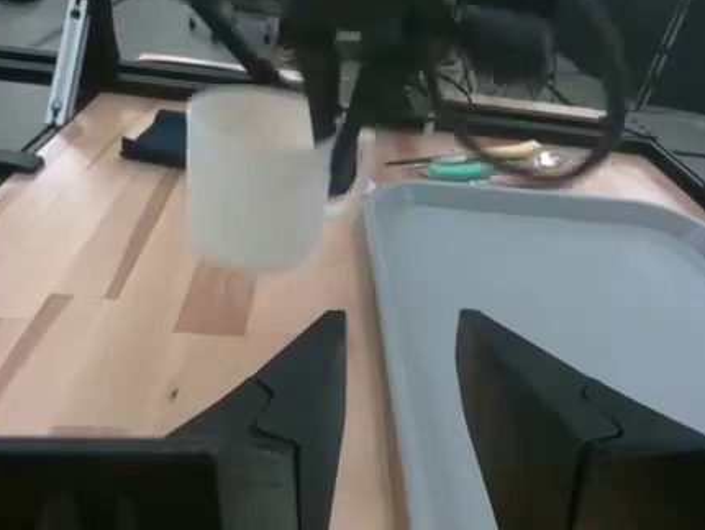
Question: Swinging the camera right or left: which one points it more at the tray seen at x=595, y=317?
Answer: Right.

Question: To tow the tray seen at x=595, y=317 toward the nearer side edge of the picture, do you pull it left?
Answer: No.

